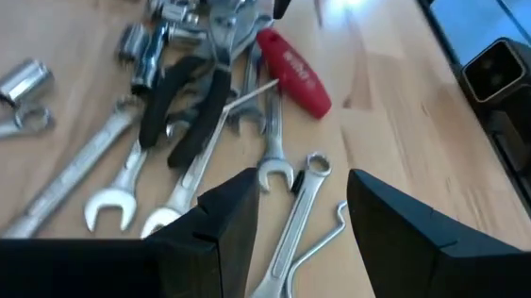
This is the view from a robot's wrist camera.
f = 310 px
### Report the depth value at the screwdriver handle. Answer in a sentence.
The distance from the camera to the screwdriver handle comes out to 0.214 meters.

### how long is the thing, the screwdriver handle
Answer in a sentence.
The length of the screwdriver handle is about 0.079 meters.

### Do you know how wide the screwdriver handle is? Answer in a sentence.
Edge to edge, the screwdriver handle spans 0.026 meters.

